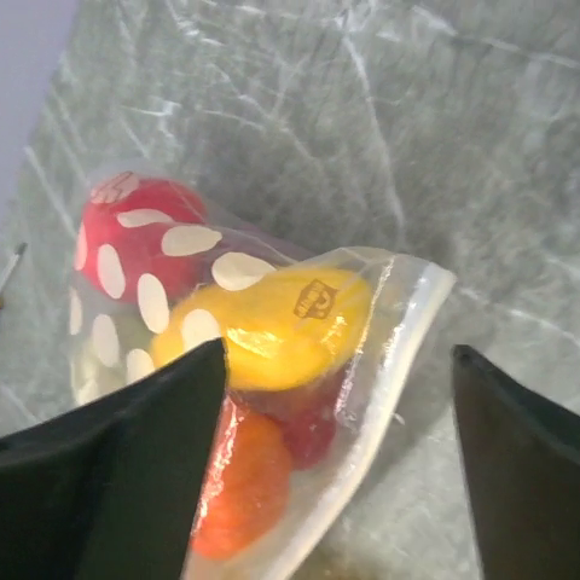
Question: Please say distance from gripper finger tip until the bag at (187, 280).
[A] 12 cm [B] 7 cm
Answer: [A]

